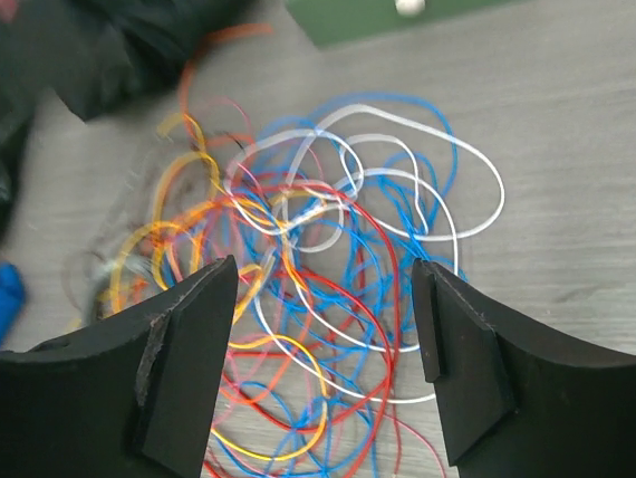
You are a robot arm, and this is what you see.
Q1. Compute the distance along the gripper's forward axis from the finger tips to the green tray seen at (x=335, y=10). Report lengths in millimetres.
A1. approx. 258 millimetres

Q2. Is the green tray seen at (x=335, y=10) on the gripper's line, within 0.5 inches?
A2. no

